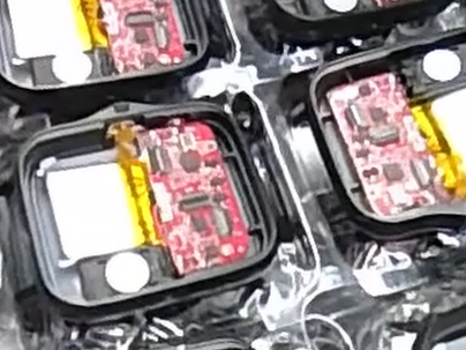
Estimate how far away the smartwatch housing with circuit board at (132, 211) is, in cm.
16.6
